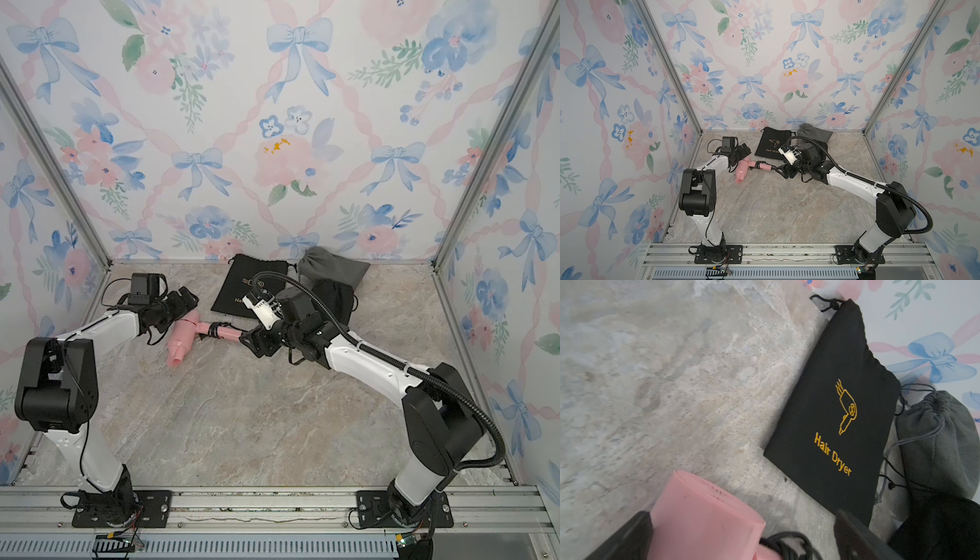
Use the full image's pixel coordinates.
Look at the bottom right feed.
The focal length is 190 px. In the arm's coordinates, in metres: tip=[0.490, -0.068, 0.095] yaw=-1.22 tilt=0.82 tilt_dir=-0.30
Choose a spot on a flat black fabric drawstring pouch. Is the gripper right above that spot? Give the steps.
Flat black fabric drawstring pouch: at (809, 424)
Spot straight below the gripper: (693, 486)
Offset right in the picture ≈ 0.136 m
Offset up in the picture ≈ 0.052 m
Picture right, in the arm's axes = (cos(yaw), sin(yaw)) = (cos(-1.22), sin(-1.22)) = (0.344, -0.939)
Picture up, in the arm's axes = (-sin(yaw), cos(yaw)) = (0.939, 0.344)
Move = offset right * picture right + offset up * picture up = 0.136 * (0.344, -0.939) + 0.052 * (0.939, 0.344) = (0.096, -0.110) m
Goal = tip + move = (0.490, -0.068) + (0.096, -0.110) = (0.586, -0.178) m
Distance to move = sqrt(0.096^2 + (-0.110)^2) = 0.146 m
Lined up (within 0.02 m)? 0.146 >= 0.02, so no
